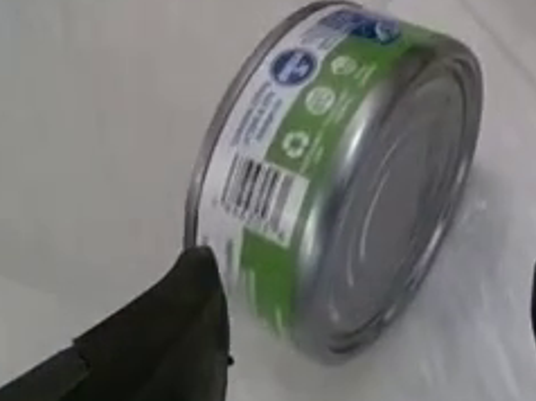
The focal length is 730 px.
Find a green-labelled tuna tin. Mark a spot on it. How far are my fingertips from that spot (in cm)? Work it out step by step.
Where the fingertips would meet: at (389, 283), depth ≈ 10.9 cm
Green-labelled tuna tin: at (336, 156), depth ≈ 13.0 cm
Ahead = object depth - fingertip depth = 13.0 - 10.9 = 2.1 cm
Right of the fingertips ≈ -0.7 cm
Down from the fingertips ≈ -1.9 cm
Distance = sqrt(ahead^2 + right^2 + down^2) = sqrt(2.1^2 + (-0.7)^2 + (-1.9)^2) = 2.9 cm
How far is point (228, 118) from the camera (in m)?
0.14
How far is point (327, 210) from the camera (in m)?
0.13
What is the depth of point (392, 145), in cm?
14.2
